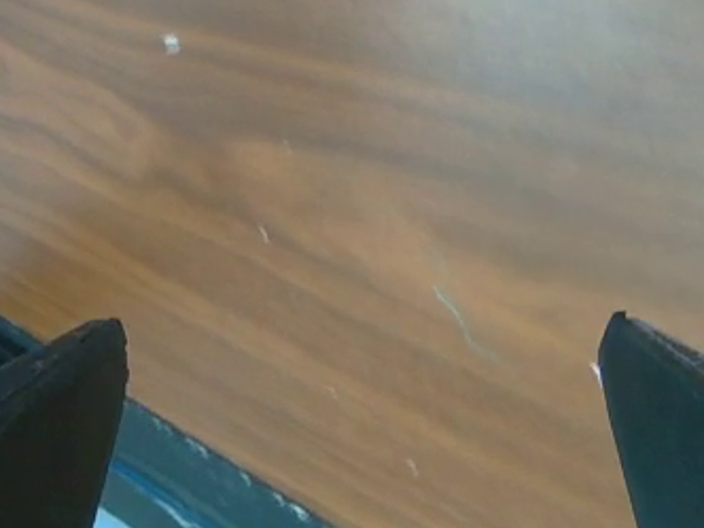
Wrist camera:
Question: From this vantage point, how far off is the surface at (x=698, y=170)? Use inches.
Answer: 9.5 inches.

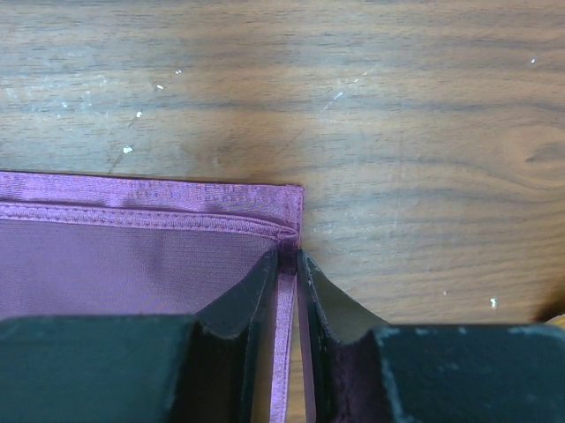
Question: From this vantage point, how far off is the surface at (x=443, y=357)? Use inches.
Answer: 1.2 inches.

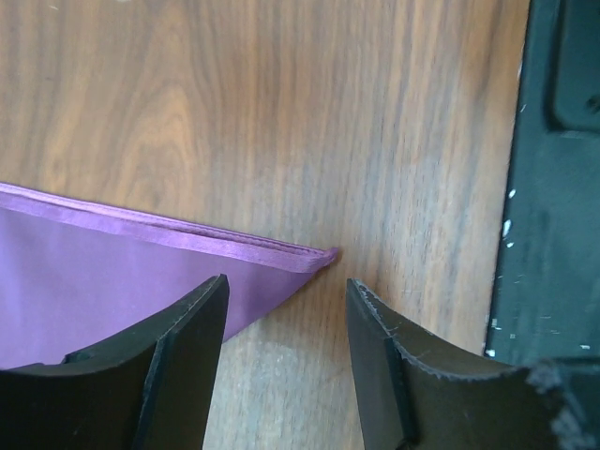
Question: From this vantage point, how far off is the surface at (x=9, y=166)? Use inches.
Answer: 8.2 inches.

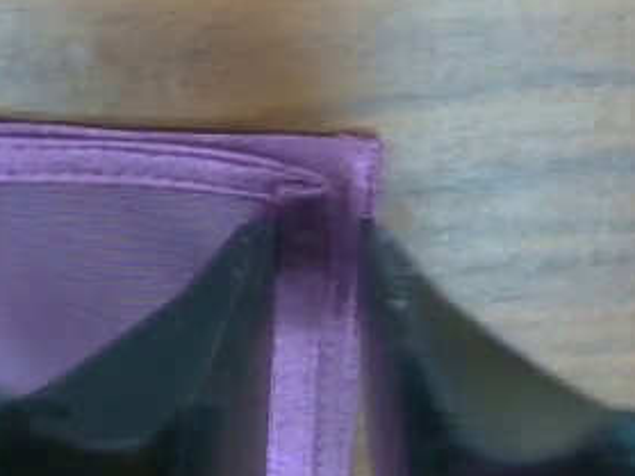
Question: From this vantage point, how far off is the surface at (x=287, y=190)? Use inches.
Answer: 6.0 inches.

